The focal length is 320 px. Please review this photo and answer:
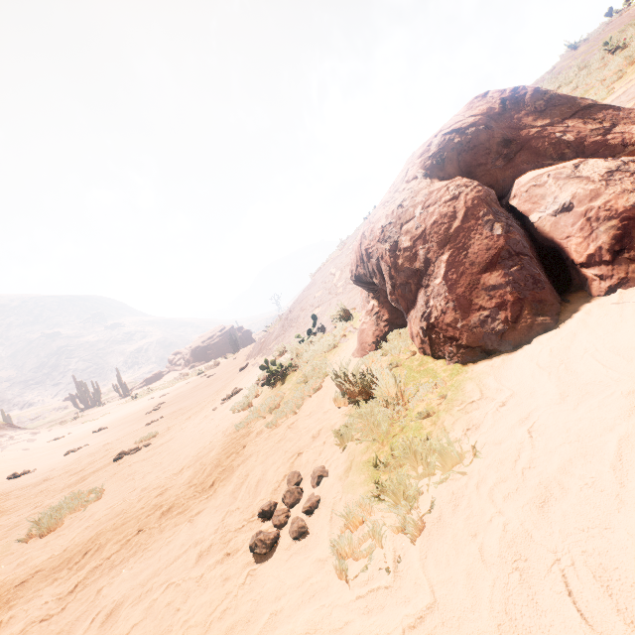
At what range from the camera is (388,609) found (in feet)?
4.78

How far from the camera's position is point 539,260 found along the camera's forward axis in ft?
9.80

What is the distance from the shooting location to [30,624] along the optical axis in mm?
2592

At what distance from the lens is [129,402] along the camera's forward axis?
26750 millimetres

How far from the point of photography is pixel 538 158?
11.6 ft

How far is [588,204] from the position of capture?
103 inches

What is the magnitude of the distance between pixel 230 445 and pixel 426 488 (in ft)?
11.5

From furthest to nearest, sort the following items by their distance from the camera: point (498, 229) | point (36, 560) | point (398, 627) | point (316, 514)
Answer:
point (36, 560) > point (498, 229) > point (316, 514) > point (398, 627)

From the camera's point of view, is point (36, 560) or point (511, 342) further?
point (36, 560)

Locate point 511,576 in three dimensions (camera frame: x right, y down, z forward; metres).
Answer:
(0.80, 1.07, 1.32)

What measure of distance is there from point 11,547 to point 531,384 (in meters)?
6.84

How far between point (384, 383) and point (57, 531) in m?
5.11

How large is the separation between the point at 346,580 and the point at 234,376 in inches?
468

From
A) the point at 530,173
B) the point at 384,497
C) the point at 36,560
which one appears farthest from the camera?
the point at 36,560

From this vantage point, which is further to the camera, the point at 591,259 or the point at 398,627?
the point at 591,259

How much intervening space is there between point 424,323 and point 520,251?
107 cm

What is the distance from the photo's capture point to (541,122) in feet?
12.3

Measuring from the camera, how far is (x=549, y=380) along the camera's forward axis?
2.15 meters

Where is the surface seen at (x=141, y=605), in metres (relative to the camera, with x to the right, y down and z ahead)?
(-1.29, 2.11, 2.32)

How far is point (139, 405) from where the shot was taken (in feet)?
64.7

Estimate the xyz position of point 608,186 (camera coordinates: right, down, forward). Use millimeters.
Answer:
(2406, -1086, 2623)

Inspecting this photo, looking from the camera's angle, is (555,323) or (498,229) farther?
(498,229)

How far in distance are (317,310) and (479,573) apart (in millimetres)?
8010
